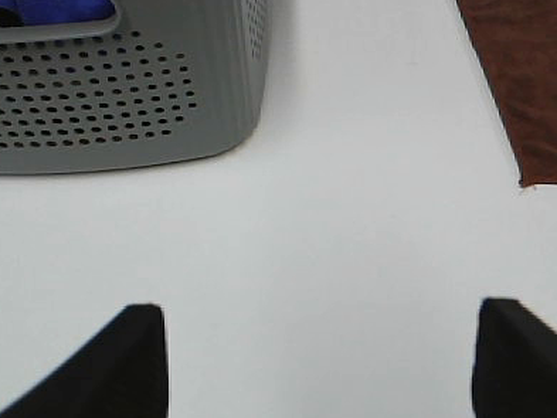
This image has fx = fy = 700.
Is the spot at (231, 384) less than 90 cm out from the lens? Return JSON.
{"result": true}
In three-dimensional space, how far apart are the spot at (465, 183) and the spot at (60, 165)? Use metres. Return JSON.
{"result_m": 0.268}
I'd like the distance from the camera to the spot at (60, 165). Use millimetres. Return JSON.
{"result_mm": 474}
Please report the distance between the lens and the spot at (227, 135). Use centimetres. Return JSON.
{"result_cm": 46.7}
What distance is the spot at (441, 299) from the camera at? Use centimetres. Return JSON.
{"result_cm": 40.2}
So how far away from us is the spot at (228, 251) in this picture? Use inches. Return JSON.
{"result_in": 17.2}
